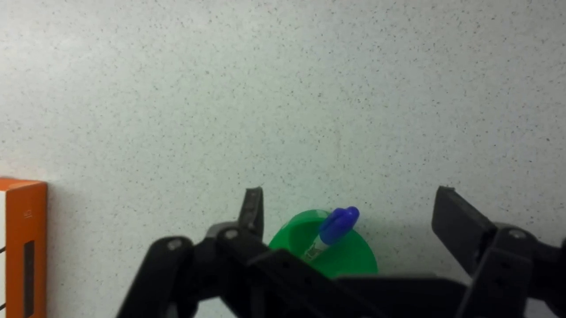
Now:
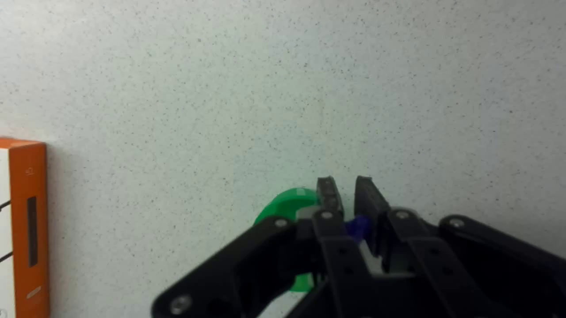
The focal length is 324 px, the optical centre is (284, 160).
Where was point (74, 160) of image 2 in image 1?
[76, 200]
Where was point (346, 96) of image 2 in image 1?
[364, 127]
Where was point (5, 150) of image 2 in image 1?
[3, 192]
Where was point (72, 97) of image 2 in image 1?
[76, 134]
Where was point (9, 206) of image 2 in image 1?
[4, 253]
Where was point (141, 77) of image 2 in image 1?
[147, 111]
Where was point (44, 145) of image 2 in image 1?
[45, 184]
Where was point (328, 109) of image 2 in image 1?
[345, 141]
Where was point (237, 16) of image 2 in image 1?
[247, 47]
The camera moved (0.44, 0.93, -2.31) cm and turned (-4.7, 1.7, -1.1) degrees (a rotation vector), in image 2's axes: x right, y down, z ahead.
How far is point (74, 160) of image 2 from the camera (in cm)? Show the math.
Match in image 1: (76, 200)
Lens distortion: small
Without the rotation = (76, 200) rotated by (4.7, -1.7, 1.1) degrees = (63, 170)
Shift in x = 63 − 74 = -11 px
Pixels from centre = 63 − 284 = -221 px
Depth = (focal length × move right − pixels from centre × move ahead) ÷ shift = (324 × 0.44 − (-221) × (-2.31)) ÷ (-11) = (142.56 − 510.51) ÷ (-11) = -367.95 ÷ (-11) = 33.4 cm
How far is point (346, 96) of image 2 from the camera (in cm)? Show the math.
Match in image 1: (364, 127)
Lens distortion: small
Without the rotation = (364, 127) rotated by (4.7, -1.7, 1.1) degrees = (356, 102)
Shift in x = 356 − 346 = 10 px
Pixels from centre = 356 − 284 = 72 px
Depth = (focal length × move right − pixels from centre × move ahead) ÷ shift = (324 × 0.44 − 72 × (-2.31)) ÷ 10 = (142.56 − (-166.32)) ÷ 10 = 308.88 ÷ 10 = 30.9 cm
